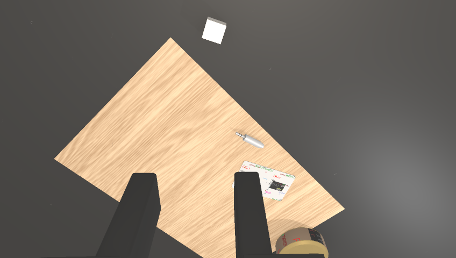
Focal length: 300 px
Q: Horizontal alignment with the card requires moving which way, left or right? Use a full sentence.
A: Relative to the end effector, the card falls on the right.
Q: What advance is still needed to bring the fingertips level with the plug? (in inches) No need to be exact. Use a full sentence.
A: Along where the gripper points, the separation between its tips and the plug is 11 inches.
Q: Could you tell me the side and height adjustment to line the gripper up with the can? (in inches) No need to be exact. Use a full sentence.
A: The lateral and vertical move bringing the gripper in line with the can is 5 inches to the right and 13 inches down.
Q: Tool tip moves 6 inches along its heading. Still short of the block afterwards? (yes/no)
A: Yes
